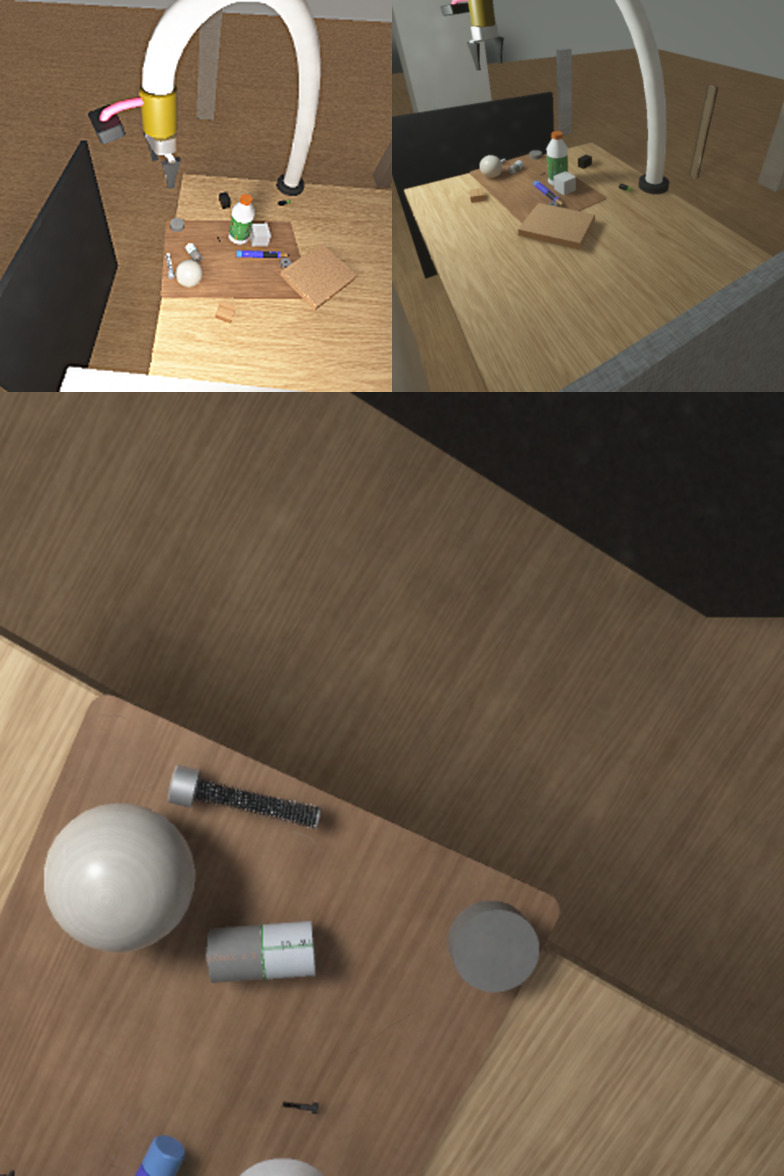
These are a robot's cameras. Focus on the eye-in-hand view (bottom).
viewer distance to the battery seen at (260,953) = 42.2cm
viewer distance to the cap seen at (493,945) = 44.4cm
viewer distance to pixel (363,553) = 104.1cm
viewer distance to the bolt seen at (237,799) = 41.9cm
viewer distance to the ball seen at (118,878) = 36.8cm
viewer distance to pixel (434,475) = 103.4cm
